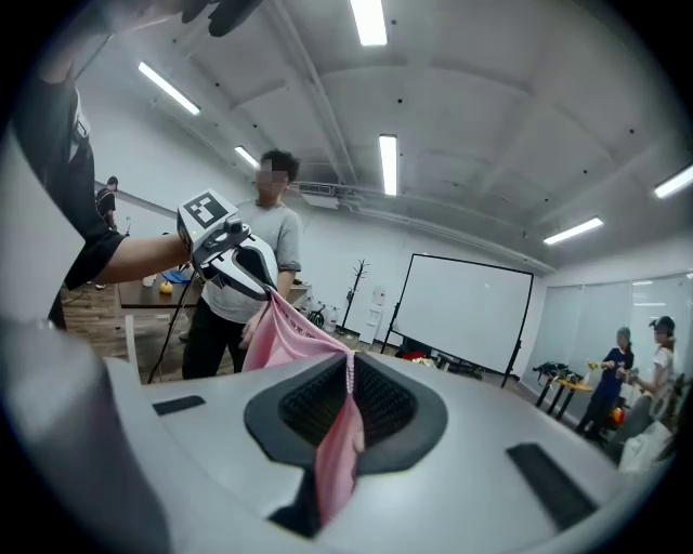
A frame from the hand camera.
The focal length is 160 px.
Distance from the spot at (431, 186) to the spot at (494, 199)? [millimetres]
The 3D distance between the spot at (494, 199) and the spot at (431, 186) comes to 1415 mm.
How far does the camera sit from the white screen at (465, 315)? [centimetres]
Relative to the camera, the white screen at (465, 315) sits at a depth of 128.5 cm.
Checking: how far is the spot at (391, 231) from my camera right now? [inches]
The estimated depth of the spot at (391, 231) from the camera is 147.2 in.
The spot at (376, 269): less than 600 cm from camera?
yes
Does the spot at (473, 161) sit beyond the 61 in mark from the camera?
yes
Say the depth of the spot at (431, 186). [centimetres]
In this image, the depth of the spot at (431, 186) is roughly 312.4 cm.
